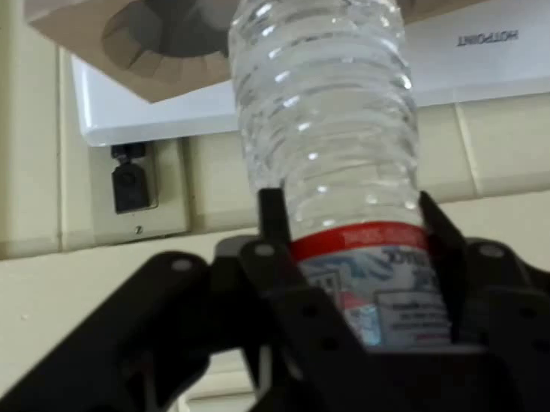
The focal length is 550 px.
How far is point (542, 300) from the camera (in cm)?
10.0
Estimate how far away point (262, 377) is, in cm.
10.9
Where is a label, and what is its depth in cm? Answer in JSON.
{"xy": [380, 285], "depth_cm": 12.7}
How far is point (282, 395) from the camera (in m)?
0.086
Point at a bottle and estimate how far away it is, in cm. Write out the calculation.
Location: (326, 97)
Endpoints: (248, 172), (417, 147)
Span in pixels = √((417 − 248)² + (172 − 147)²) = 171 px
Actual span ≈ 5.0 cm
Distance from the camera = focal length × actual span / span in pixels = 550 × 5.0 / 171 = 16.1 cm
